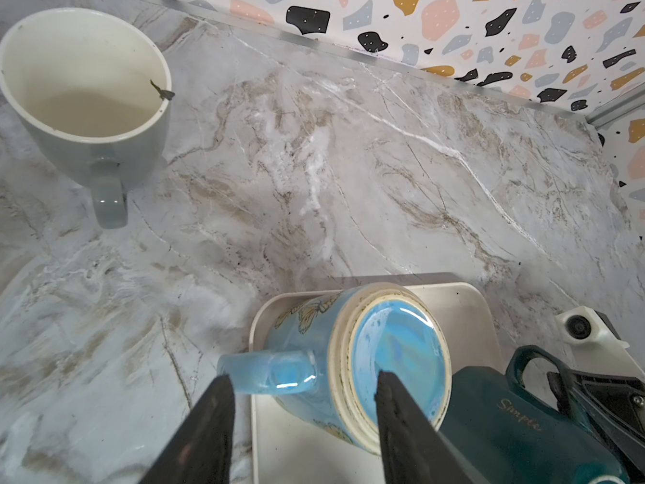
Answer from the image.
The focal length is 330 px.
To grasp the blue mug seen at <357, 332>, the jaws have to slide right.
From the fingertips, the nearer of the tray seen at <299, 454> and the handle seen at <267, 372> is the handle.
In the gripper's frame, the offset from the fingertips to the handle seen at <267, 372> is 2.0 cm left, 6.0 cm down and 5.6 cm forward.
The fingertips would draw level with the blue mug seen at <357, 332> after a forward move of 6.6 cm.
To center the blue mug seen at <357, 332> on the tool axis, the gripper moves 2.8 cm right and 4.5 cm down.
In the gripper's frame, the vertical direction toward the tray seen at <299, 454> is down.
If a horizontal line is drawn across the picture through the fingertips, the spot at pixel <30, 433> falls below it.
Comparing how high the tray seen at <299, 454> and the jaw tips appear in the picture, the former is lower.
